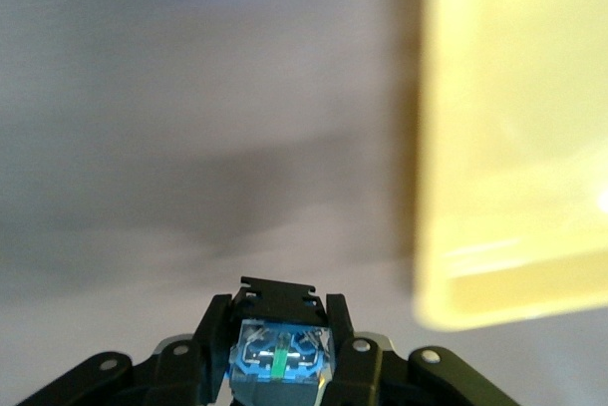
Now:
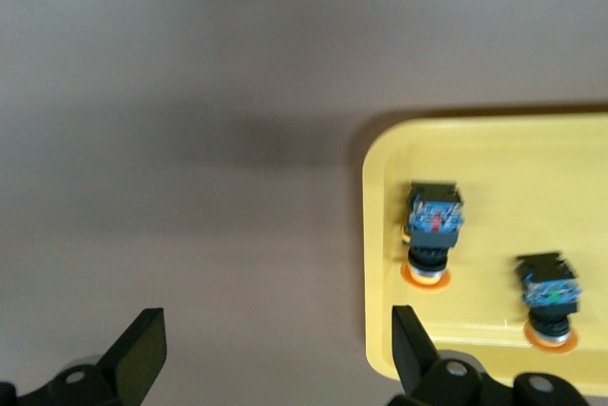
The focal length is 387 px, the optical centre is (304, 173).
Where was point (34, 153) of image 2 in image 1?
out of view
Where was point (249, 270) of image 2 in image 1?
[225, 228]
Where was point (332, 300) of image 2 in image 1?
[356, 245]
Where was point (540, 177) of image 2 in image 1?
out of view
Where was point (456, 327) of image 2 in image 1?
[524, 243]
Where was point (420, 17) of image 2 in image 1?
out of view
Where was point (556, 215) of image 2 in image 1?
out of view
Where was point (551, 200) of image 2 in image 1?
out of view
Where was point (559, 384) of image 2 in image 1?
on the gripper
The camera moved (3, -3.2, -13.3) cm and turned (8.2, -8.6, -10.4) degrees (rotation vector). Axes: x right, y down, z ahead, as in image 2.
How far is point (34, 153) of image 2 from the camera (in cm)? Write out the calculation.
In image 1: out of view, so can't triangulate
Depth ~ 32.2 cm
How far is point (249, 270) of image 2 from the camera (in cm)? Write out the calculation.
In image 1: (225, 228)
Lens distortion: small
Without the rotation = (225, 228) rotated by (-8.2, 8.6, 10.4) degrees = (269, 274)
Disparity in x = 269 - 249 = 20 px
Pixels from centre = 269 - 304 = -35 px
Depth = (focal length * move right - pixels from centre * move ahead) / disparity = (387 * 3 - (-35) * (-13.3)) / 20 = (1161 - 465.5) / 20 = 695.5 / 20 = 34.8 cm
